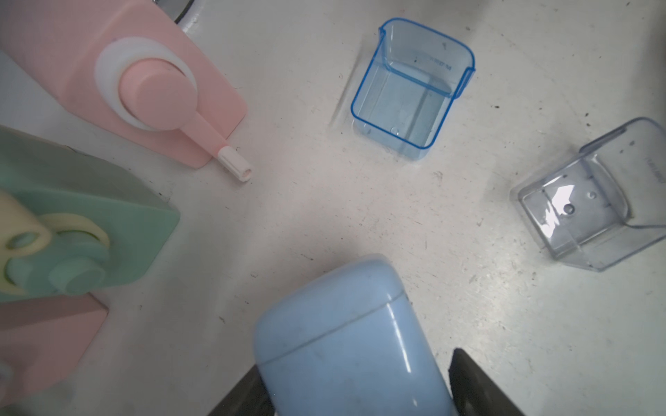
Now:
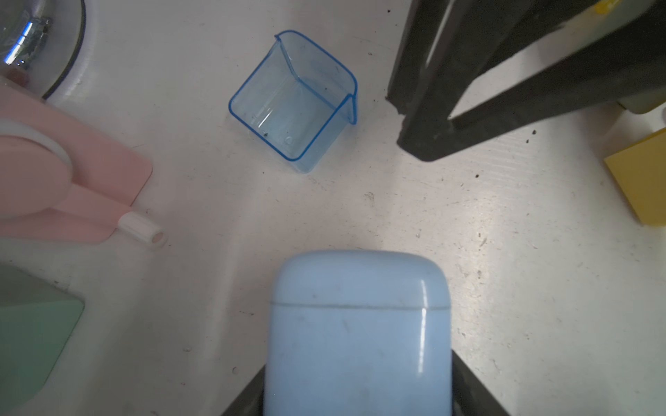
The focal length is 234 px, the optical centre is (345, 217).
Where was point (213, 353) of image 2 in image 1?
[272, 280]
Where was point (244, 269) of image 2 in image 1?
[309, 217]
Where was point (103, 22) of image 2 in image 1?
out of view
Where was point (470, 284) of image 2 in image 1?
[522, 283]
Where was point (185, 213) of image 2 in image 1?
[267, 156]
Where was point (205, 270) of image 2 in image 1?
[276, 209]
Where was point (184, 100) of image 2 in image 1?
[281, 53]
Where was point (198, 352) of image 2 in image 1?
[261, 277]
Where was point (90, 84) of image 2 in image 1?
[204, 26]
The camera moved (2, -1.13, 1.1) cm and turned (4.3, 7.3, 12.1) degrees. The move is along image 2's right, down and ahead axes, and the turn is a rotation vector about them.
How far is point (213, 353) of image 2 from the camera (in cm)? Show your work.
Match in image 1: (272, 280)
Lens distortion: small, but non-square pixels can throw off triangulation
Depth: about 13.7 cm
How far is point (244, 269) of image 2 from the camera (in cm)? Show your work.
Match in image 1: (309, 217)
Lens distortion: small
With the camera's turn undone = (309, 217) rotated by (-4.3, -7.3, -12.1) degrees = (280, 246)
Disparity in x = 280 - 244 = 36 px
Pixels from centre = 280 - 345 = -65 px
Depth = (focal length * move right - pixels from centre * move ahead) / disparity = (234 * 2 - (-65) * 1.1) / 36 = (468 - (-71.5)) / 36 = 539.5 / 36 = 15.0 cm
